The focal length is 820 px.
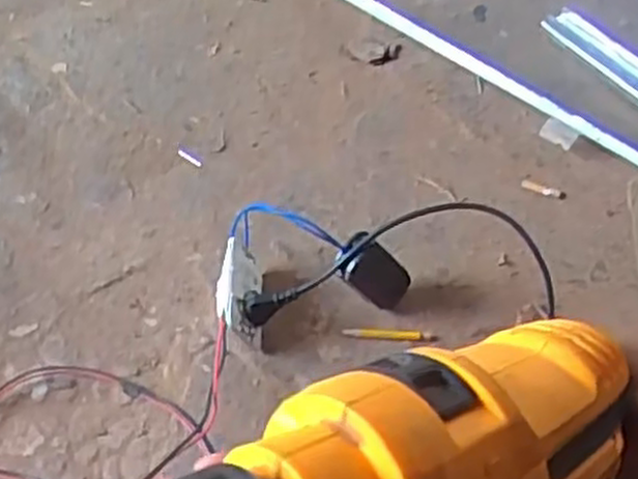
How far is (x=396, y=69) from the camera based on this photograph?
1.11 metres

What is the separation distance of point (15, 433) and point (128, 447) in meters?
0.12

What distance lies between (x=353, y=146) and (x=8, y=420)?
19.87 inches

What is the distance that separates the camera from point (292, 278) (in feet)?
2.93

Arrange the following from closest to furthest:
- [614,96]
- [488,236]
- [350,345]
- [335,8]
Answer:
1. [350,345]
2. [488,236]
3. [614,96]
4. [335,8]

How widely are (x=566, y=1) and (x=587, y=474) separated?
103.4 centimetres

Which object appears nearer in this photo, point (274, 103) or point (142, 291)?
point (142, 291)

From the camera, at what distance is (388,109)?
3.524 feet

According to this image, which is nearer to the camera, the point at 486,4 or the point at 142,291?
the point at 142,291

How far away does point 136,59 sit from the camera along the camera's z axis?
112.8cm

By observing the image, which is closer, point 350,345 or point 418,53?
point 350,345

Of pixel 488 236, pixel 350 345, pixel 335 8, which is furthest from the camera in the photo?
pixel 335 8

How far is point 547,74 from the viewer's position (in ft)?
3.56

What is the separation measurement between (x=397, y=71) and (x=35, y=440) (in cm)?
64.7

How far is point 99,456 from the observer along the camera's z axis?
2.547 ft

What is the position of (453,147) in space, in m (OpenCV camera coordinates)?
(0.165, -0.113, 1.012)

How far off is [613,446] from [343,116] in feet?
2.66

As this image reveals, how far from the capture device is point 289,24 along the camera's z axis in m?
1.17

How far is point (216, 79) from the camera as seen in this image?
1121mm

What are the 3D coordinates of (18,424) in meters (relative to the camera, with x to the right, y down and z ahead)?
(-0.294, 0.181, 0.805)

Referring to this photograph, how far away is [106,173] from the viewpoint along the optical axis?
101.2 centimetres

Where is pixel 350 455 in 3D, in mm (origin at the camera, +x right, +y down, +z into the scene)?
(8, 55, 214)

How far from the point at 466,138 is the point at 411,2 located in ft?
0.90
